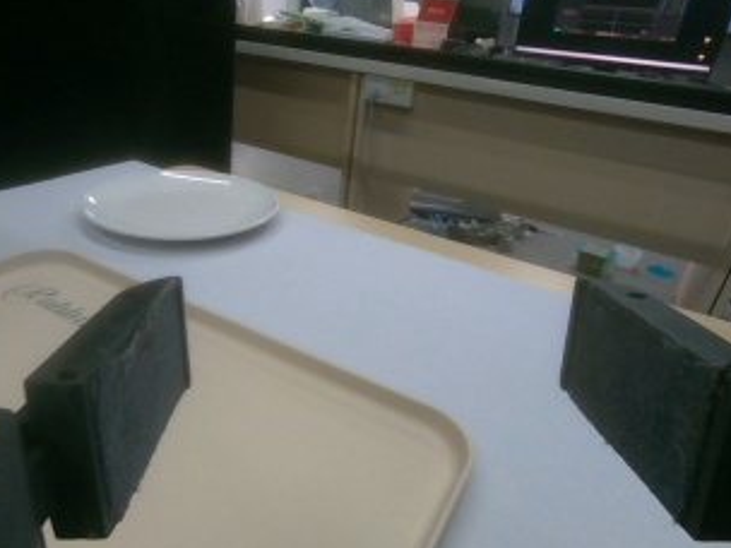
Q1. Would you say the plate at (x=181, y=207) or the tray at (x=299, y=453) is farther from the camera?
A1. plate

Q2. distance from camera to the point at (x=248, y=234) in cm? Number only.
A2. 50.8

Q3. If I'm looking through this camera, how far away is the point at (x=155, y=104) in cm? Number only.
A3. 114.6

